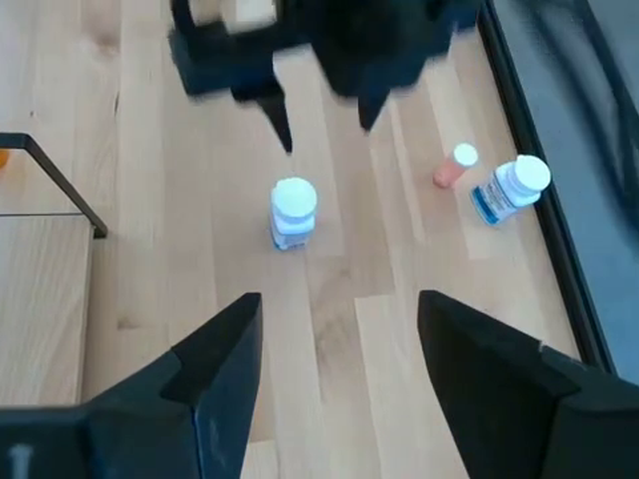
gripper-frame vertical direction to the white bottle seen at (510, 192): down
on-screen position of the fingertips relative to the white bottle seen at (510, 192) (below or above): below
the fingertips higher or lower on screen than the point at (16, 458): higher
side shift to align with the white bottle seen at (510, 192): right 20.1 centimetres
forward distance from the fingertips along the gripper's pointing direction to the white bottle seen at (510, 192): 34.1 centimetres
